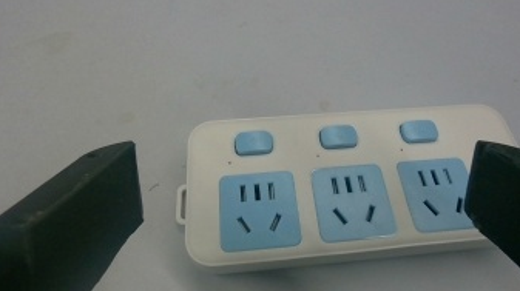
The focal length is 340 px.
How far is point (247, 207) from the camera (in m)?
0.148
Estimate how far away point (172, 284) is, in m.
0.158
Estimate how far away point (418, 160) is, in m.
0.162
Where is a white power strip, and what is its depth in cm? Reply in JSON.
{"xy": [320, 188], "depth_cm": 15.3}
